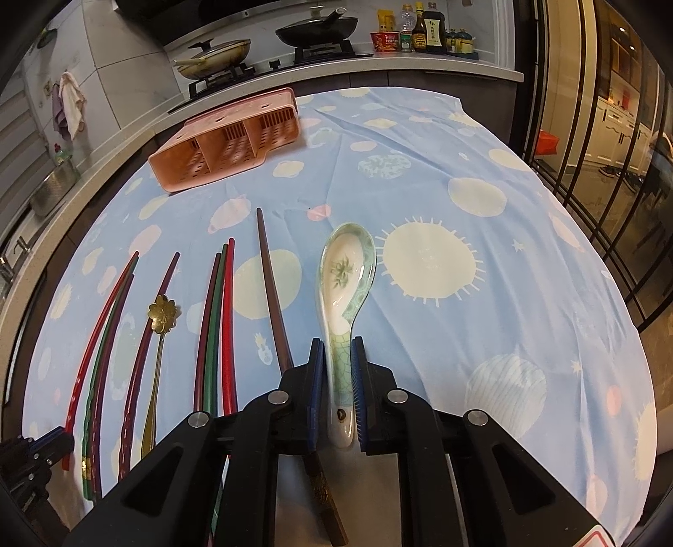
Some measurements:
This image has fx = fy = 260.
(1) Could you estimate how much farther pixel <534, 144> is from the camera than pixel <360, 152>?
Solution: About 429 mm.
